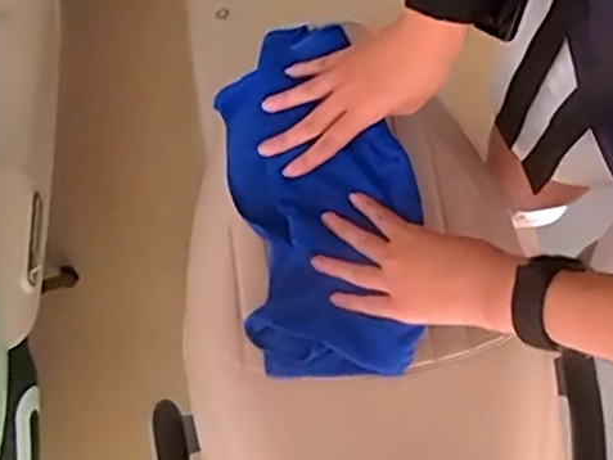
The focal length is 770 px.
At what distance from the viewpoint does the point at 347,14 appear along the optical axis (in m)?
1.10

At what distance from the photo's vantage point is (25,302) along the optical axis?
40.96 inches

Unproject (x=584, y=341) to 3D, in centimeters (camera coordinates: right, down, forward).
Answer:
(15.8, 6.3, 43.2)

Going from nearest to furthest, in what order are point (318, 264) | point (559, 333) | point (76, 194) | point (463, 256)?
point (559, 333) → point (463, 256) → point (318, 264) → point (76, 194)

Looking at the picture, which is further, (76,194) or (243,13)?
(76,194)

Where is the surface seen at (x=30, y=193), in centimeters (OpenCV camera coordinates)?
(-38.1, -5.0, 107.6)

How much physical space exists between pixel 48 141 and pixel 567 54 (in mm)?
807

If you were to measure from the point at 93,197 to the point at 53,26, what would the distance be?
587 mm

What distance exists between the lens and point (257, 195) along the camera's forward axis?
24.96 inches

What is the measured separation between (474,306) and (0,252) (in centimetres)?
75.1

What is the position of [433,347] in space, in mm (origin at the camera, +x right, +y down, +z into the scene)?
(97, 90, 587)

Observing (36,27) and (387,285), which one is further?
(36,27)

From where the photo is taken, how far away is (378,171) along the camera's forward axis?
59.8 centimetres

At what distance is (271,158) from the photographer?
63.5 centimetres

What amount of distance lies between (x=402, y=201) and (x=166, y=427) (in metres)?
0.28

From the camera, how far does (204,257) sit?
72.2cm

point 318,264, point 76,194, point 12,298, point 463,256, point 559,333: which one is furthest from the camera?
point 76,194

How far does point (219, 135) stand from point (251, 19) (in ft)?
0.56

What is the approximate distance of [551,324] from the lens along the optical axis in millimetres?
453

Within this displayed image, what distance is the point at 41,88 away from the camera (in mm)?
1121

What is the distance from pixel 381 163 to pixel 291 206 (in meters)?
0.08

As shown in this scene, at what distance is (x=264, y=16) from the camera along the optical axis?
3.603 ft

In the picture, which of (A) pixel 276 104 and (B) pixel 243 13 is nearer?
(A) pixel 276 104
